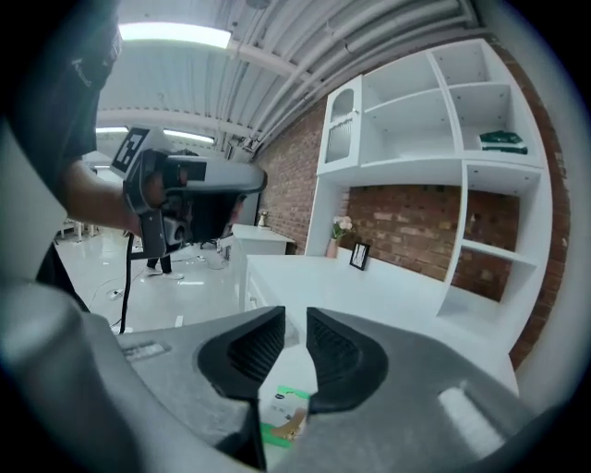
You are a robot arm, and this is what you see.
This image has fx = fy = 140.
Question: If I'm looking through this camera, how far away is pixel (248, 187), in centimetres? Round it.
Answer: Close to 13 centimetres.

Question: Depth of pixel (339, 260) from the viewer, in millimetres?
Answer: Estimated at 938 millimetres.

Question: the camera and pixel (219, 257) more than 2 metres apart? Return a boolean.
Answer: true

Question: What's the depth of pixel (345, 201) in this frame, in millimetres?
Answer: 1029 millimetres from the camera.

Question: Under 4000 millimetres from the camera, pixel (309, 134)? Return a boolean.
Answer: true

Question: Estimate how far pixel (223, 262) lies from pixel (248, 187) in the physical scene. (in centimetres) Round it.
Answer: That's roughly 279 centimetres.

